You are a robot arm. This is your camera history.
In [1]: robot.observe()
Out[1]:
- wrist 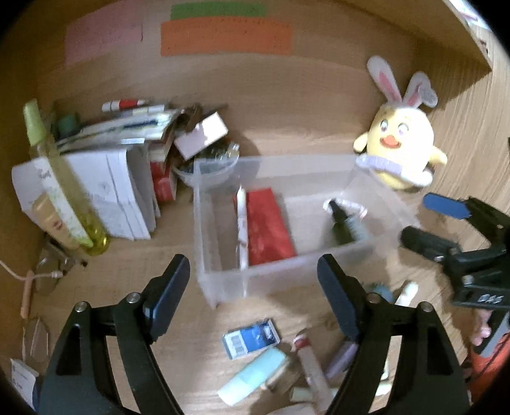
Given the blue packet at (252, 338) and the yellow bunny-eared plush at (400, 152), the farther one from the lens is the yellow bunny-eared plush.
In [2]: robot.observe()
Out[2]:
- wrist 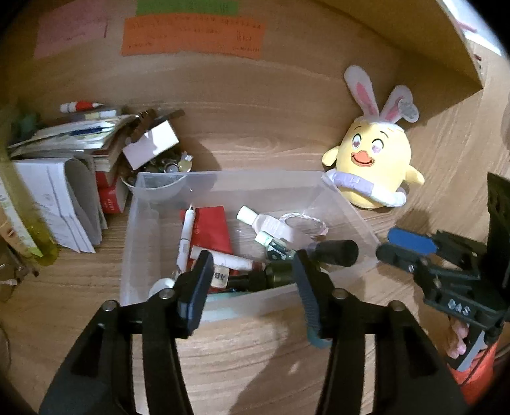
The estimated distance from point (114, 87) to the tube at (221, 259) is 28.8 centimetres.
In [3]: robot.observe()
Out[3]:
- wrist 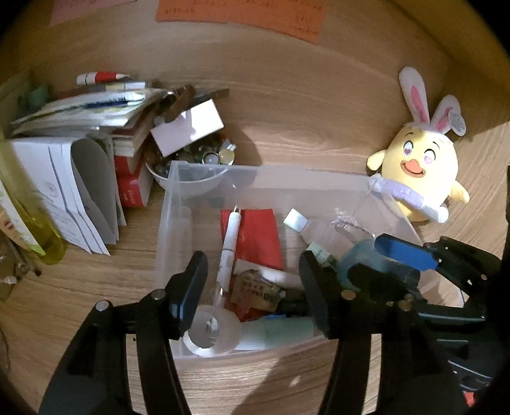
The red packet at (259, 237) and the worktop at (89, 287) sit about 18.6 centimetres from each other.
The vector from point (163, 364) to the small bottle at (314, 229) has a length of 21.1 centimetres.
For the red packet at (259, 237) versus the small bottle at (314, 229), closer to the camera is the red packet.
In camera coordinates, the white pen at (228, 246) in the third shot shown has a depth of 17.4 centimetres.
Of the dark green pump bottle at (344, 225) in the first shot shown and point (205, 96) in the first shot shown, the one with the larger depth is point (205, 96) in the first shot shown.
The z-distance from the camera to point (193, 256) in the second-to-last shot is 20.1 centimetres.
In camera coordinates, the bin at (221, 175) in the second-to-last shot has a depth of 24.0 centimetres.
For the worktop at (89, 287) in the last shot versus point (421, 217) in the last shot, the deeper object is point (421, 217) in the last shot.
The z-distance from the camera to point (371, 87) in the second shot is 28.6 centimetres.
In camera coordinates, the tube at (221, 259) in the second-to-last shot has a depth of 20.7 centimetres.
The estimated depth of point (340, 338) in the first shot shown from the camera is 16.8 centimetres.
